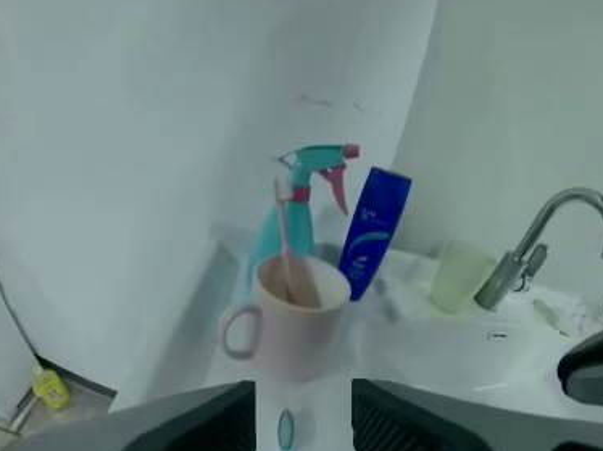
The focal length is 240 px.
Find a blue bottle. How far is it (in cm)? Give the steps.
Location: (376, 232)
Endpoints: (351, 227), (388, 242)
Size in pixels = √((388 − 351)² + (242 − 227)²) = 40 px
Actual size ≈ 5.0 cm
Depth = focal length × actual size ÷ size in pixels = 240 × 5.0 ÷ 40 = 30.0 cm
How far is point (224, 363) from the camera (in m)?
0.211
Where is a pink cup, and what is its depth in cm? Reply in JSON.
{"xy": [299, 321], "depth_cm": 17.2}
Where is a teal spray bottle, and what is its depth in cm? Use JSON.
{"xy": [302, 200], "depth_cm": 25.3}
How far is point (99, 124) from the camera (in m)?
0.297
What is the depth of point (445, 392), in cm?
36.7
